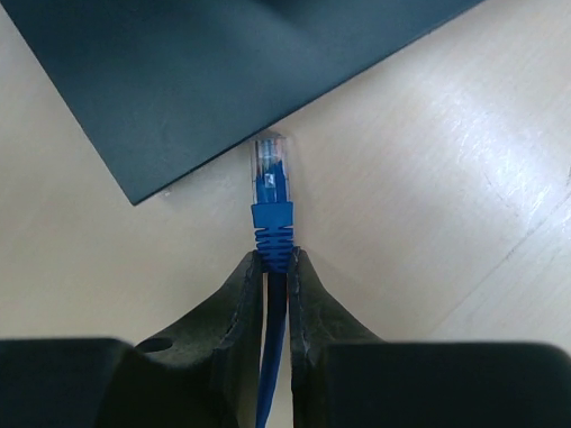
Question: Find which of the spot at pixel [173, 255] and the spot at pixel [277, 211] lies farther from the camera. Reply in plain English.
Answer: The spot at pixel [173, 255] is further.

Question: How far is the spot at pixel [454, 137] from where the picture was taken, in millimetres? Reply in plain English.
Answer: Around 143 mm.

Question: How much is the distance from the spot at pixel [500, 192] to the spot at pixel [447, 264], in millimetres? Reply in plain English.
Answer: Around 30 mm, point to point.

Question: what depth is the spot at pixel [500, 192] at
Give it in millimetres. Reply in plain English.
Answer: About 146 mm.

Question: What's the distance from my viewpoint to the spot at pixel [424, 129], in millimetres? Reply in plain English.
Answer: Its depth is about 143 mm.

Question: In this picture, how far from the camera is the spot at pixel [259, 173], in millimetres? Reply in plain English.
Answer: About 136 mm.

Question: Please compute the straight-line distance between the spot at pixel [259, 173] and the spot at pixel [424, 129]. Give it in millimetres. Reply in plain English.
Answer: My estimate is 56 mm.

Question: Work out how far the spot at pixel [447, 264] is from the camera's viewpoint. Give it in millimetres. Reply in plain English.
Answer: I'd estimate 153 mm.

